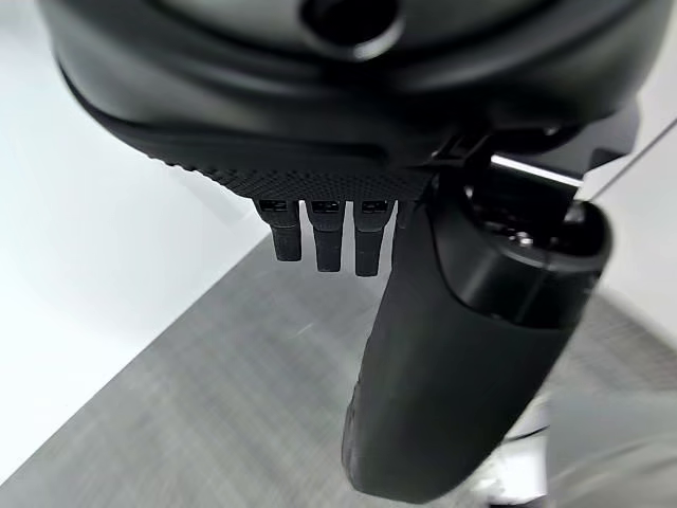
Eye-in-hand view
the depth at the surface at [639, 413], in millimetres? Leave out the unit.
207

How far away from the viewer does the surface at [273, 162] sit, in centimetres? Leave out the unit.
6.2

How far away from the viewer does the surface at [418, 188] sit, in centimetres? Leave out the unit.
7.2

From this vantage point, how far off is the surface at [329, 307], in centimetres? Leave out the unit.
60.7

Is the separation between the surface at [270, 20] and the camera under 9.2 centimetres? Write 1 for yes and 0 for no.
1

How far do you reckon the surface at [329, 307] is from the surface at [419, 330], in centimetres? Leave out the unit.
55.5

